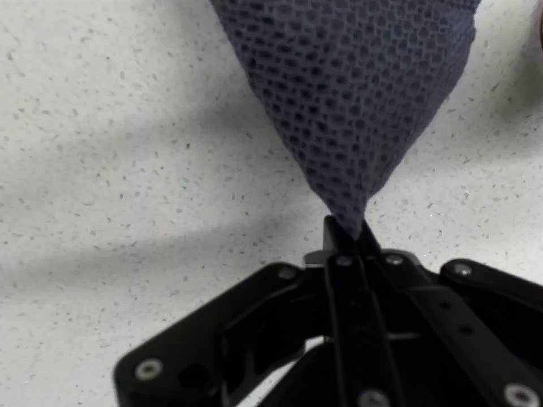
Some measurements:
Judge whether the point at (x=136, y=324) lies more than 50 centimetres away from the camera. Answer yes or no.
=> No.
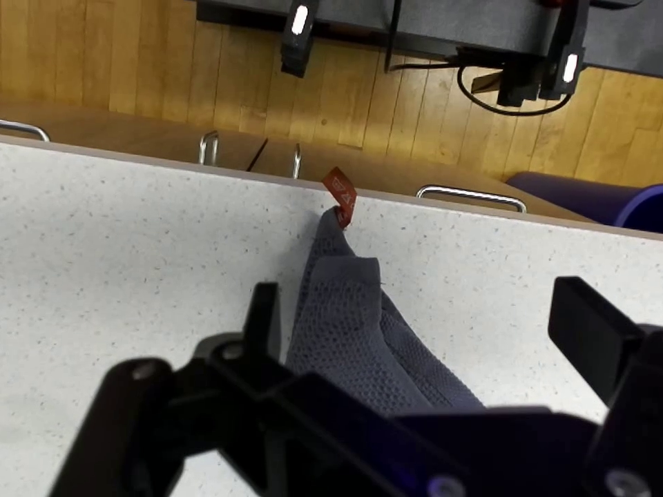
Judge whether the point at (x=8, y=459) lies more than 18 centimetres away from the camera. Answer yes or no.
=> Yes.
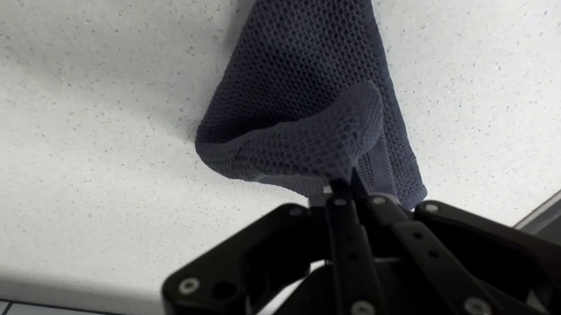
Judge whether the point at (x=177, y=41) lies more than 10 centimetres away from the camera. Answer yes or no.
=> Yes.
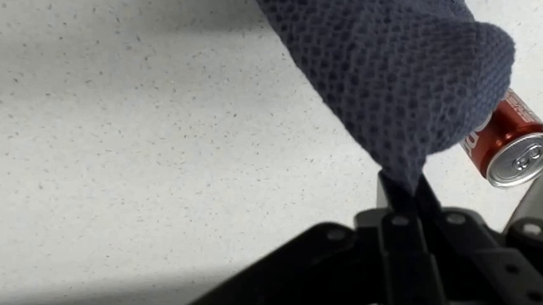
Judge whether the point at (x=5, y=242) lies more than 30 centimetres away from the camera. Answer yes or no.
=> Yes.
